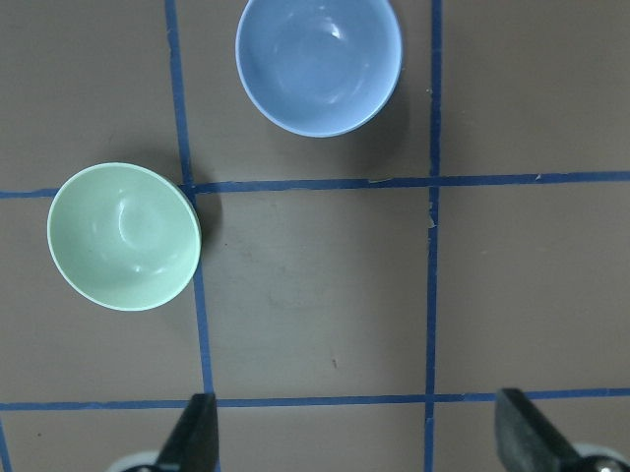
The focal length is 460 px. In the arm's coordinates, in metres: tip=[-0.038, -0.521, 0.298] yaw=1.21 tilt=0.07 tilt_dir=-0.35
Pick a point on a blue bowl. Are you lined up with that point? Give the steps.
Blue bowl: pixel (318, 61)
Spot straight below the gripper: (331, 240)
Offset right in the image ≈ -0.009 m
Offset up in the image ≈ 0.168 m
Image right, in the arm's axes = (cos(yaw), sin(yaw)) = (cos(1.21), sin(1.21)) = (0.353, 0.936)
Image up, in the arm's axes = (-sin(yaw), cos(yaw)) = (-0.936, 0.353)
Move = offset right · image right + offset up · image up = -0.009 · (0.353, 0.936) + 0.168 · (-0.936, 0.353) = (-0.160, 0.051) m
New position = tip + move = (-0.038, -0.521) + (-0.160, 0.051) = (-0.198, -0.470) m
Distance to move = √((-0.160)² + 0.051²) = 0.168 m
Lined up (within 0.02 m)? 0.168 ≥ 0.02, so no
